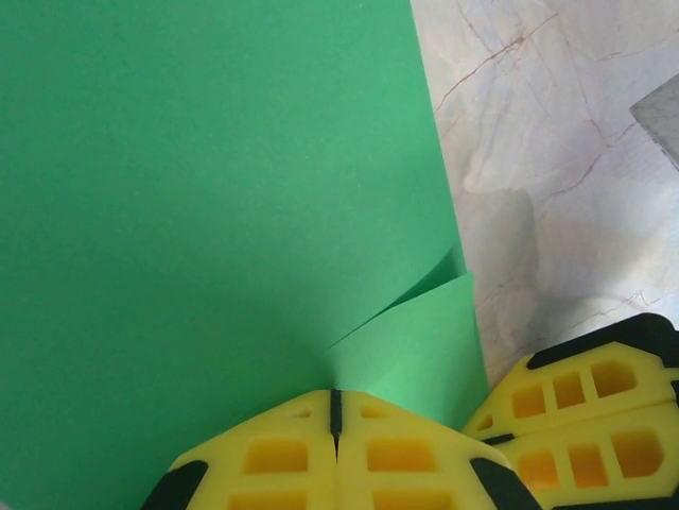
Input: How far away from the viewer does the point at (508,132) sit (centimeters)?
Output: I'd estimate 10 cm.
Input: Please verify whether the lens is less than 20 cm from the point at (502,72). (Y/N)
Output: Y
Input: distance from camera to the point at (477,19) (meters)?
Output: Its depth is about 0.08 m.
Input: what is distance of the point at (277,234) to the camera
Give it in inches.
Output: That's 3 in.
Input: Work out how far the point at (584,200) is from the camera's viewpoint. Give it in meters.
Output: Roughly 0.13 m from the viewpoint.
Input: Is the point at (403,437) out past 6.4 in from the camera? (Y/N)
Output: N
